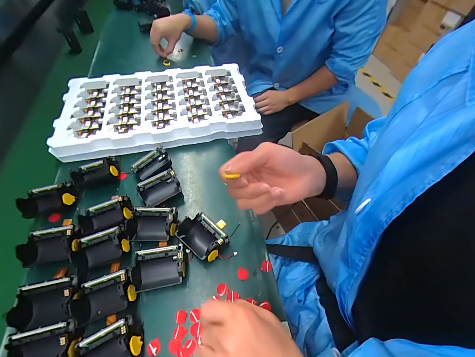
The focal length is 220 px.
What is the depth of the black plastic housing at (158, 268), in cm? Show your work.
Edge pixels: (130, 273), (186, 262)
Actual span ≈ 8.3 cm
Span in the image = √((186 - 130)² + (273 - 262)²) = 57 px
Distance = focal length × actual span / span in the image = 220 × 8.3 / 57 = 32.0 cm
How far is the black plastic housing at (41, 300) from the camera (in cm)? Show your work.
Edge pixels: (7, 325), (77, 277)
Actual span ≈ 10.9 cm
Span in the image = √((77 - 7)² + (325 - 277)²) = 85 px
Distance = focal length × actual span / span in the image = 220 × 10.9 / 85 = 28.2 cm
